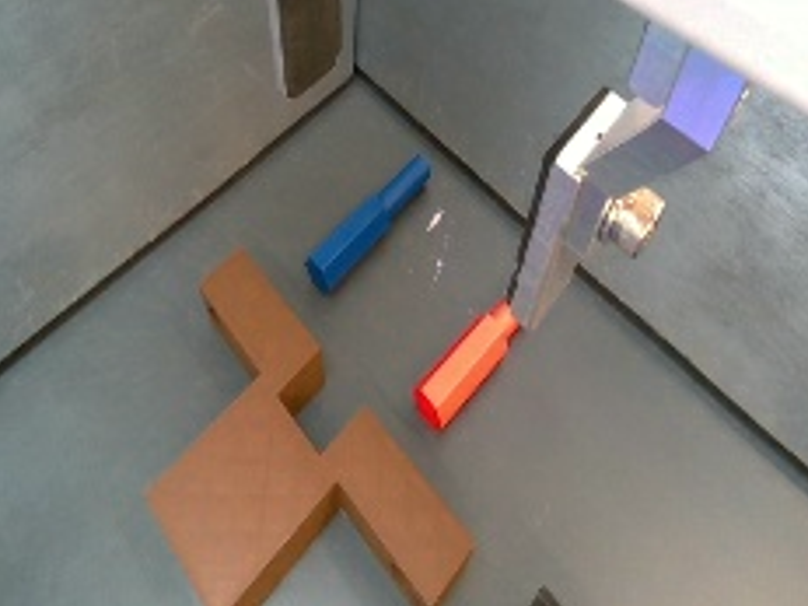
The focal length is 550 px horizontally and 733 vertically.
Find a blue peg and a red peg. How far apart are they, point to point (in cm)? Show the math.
Blue peg: at (365, 222), depth ≈ 34.3 cm
Red peg: at (466, 373), depth ≈ 29.7 cm
Offset across the image ≈ 8.5 cm
Depth offset = 34.3 - 29.7 = 4.6 cm
Total distance = sqrt(offset across the image^2 + depth offset^2) = sqrt(8.5^2 + 4.6^2) = 9.7 cm
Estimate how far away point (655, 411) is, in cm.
30.7
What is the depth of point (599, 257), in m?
0.34
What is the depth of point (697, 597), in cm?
26.3
